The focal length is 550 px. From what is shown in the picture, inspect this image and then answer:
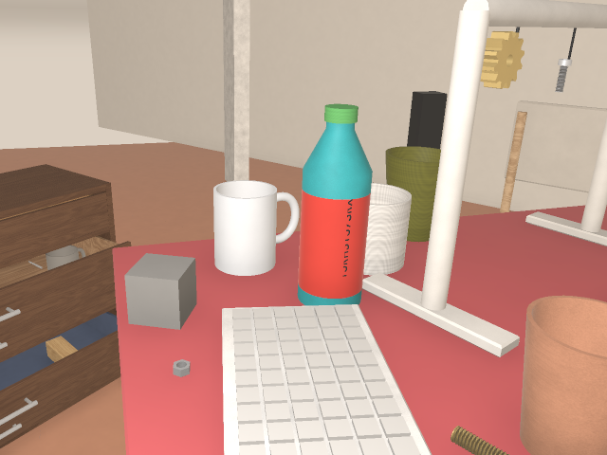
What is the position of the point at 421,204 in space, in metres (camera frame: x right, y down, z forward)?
(0.147, -0.029, 0.690)

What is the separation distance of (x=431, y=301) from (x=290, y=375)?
0.176m

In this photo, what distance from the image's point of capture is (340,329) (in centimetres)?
47.9

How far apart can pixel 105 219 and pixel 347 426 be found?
50.35 inches

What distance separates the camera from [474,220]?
80.3 cm

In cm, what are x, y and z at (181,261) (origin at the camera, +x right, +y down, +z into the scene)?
(-11.5, 3.2, 51.1)

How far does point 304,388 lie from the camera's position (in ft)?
1.297

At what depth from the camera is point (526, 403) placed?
14.37 inches

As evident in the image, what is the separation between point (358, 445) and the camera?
13.76 inches

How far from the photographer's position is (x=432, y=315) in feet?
1.699

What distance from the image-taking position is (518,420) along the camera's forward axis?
40.2 cm

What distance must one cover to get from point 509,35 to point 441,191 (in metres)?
0.146

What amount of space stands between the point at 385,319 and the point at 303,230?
0.115 metres

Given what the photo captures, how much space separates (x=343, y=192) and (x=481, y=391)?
19.7 cm

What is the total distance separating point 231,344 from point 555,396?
23.7cm

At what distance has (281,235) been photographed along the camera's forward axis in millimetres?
646

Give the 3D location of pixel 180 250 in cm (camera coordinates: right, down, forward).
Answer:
(-14.9, 2.8, 65.6)

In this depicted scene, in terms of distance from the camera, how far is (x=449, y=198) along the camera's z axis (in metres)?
0.484
